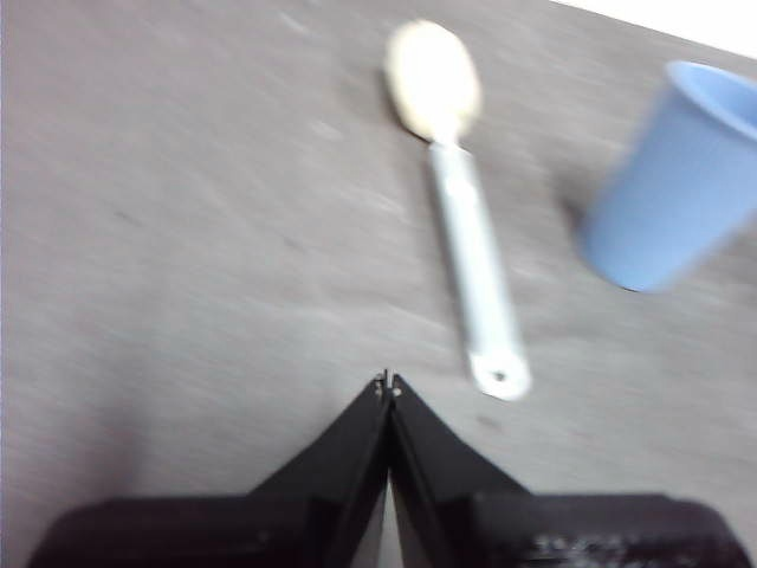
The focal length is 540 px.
The planar move that aligns the end effector with the cup is 145 millimeters right and 21 millimeters up.
Measured from the fingertips, the handle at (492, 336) is 117 millimeters away.
The axial distance from the jaws to the cup is 149 millimeters.
